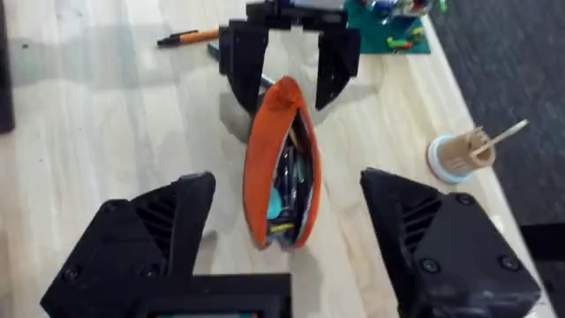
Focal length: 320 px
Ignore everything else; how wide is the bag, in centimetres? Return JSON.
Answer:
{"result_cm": 9.4}
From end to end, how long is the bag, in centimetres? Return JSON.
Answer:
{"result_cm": 22.4}
